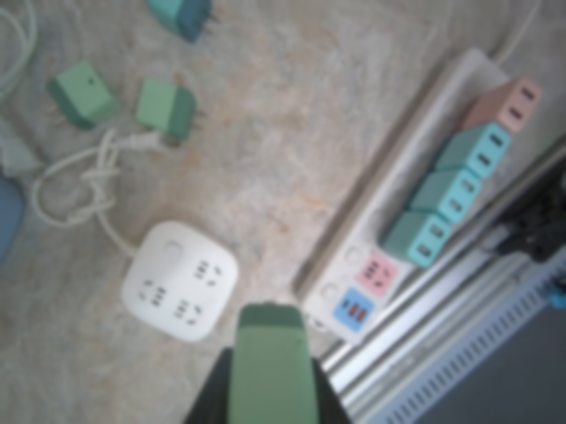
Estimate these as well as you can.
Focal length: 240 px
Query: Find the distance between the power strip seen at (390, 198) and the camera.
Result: 25.2cm
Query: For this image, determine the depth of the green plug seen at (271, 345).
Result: 6.8cm
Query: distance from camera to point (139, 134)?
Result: 22.1cm
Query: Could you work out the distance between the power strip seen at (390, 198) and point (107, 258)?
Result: 30.3cm
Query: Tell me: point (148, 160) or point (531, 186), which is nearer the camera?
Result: point (148, 160)
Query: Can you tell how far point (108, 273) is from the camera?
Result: 23.9cm
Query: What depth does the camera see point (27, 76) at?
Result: 22.4cm
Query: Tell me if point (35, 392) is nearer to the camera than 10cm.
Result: no
